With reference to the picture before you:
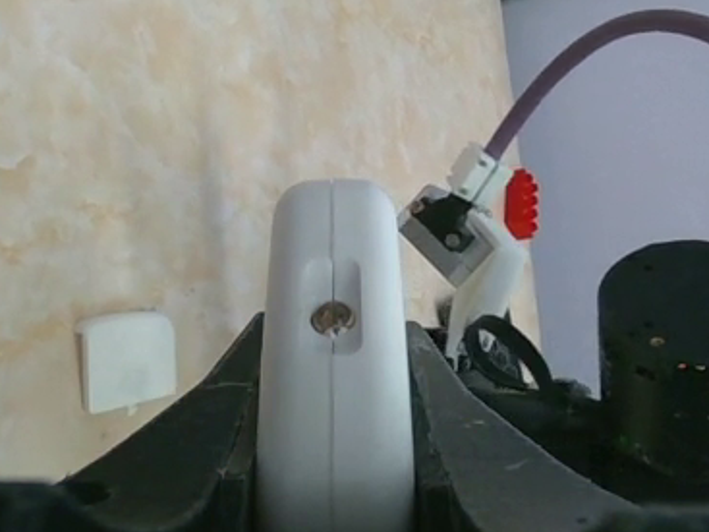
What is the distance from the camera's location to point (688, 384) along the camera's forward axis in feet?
0.790

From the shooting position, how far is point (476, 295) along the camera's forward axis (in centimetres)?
32.7

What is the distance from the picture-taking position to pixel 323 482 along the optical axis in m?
0.087

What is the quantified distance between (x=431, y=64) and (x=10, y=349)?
1.605ft

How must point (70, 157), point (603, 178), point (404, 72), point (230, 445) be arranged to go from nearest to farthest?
point (230, 445) → point (70, 157) → point (404, 72) → point (603, 178)

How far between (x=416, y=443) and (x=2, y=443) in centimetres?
22.0

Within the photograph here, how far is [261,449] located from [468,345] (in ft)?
0.806

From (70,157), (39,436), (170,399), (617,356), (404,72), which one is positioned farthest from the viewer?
(404,72)

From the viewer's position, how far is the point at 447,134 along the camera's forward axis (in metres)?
0.699

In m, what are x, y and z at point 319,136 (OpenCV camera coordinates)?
(-0.021, -0.078, 0.503)

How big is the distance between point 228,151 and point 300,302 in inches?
12.89

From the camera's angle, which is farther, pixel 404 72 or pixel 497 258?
pixel 404 72

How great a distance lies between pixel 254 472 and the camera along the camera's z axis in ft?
0.299

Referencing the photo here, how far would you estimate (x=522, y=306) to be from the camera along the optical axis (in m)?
0.813

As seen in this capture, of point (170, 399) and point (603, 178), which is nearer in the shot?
point (170, 399)

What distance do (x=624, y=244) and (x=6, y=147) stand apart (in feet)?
2.336

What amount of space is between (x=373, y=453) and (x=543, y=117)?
903 millimetres

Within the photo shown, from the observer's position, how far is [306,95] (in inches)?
19.59

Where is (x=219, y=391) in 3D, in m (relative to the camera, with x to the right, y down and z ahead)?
(-0.018, 0.016, 0.108)

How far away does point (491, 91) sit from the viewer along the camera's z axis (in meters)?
0.835

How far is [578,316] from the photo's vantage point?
0.890 m

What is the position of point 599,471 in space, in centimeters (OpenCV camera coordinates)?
(8.2, 6.9, 28.4)

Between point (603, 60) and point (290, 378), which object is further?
point (603, 60)
